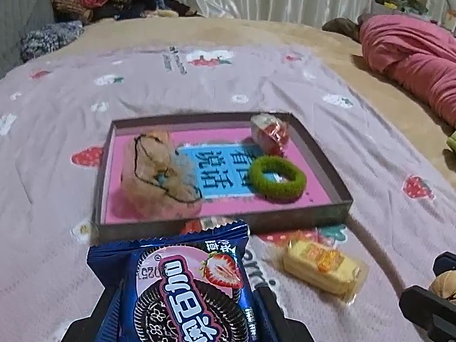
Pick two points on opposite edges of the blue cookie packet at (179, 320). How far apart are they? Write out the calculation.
Physical span ≈ 5.0 cm
Endpoints: (118, 331), (253, 309)
Span in pixels = √((253 - 118)² + (331 - 309)²) = 137 px
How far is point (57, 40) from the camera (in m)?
1.019
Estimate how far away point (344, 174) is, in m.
0.421
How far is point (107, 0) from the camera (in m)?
1.366
